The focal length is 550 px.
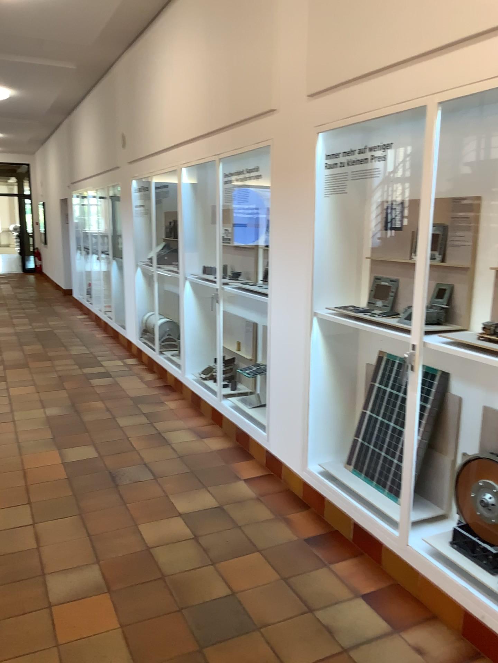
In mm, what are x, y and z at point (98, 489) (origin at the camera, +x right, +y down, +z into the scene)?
(-913, 1012, 3365)

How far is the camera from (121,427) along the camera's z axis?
4.39m

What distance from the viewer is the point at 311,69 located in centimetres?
293

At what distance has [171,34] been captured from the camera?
494 centimetres

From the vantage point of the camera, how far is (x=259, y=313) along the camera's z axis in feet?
13.2

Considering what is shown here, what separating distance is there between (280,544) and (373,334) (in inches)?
46.8

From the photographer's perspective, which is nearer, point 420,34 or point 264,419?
point 420,34

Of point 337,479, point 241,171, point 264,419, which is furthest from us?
point 241,171

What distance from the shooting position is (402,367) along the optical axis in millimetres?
2871

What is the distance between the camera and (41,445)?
158 inches

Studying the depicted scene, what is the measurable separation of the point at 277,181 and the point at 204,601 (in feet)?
7.44

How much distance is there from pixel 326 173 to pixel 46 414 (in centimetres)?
308

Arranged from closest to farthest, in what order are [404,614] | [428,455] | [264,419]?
[404,614] < [428,455] < [264,419]

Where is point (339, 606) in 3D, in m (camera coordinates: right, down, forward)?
(0.40, 1.23, 2.40)

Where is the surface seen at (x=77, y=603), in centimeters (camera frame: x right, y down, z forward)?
(-74, 121, 238)

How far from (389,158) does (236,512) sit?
85.5 inches

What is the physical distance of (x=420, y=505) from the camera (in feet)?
9.27

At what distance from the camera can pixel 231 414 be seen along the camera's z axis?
4297mm

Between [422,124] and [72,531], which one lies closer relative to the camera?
[422,124]

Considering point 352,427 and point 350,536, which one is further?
point 352,427

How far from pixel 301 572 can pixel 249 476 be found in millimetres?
1019

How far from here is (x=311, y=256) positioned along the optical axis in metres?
3.16

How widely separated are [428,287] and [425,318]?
0.19 meters
